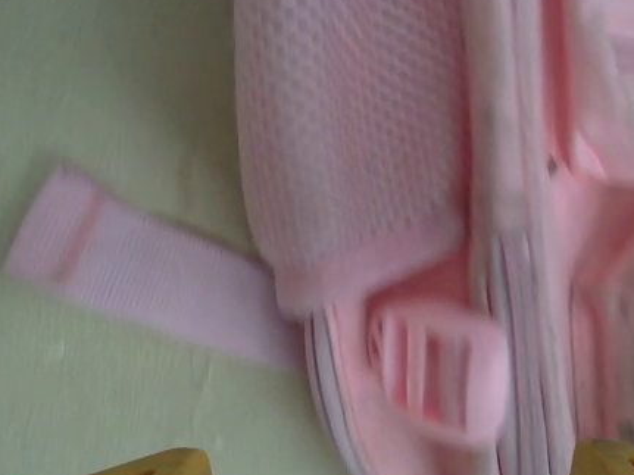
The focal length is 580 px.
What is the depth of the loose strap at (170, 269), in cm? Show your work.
Real size ≈ 2.6 cm
Endpoints: (146, 326), (188, 230)
Size in the image = √((188 - 146)² + (326 - 230)²) = 105 px
Depth = focal length · real size / size in the image = 580 · 2.6 / 105 = 14.4 cm
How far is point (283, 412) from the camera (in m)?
0.17
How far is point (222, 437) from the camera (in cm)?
15.7
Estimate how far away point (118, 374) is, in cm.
13.9
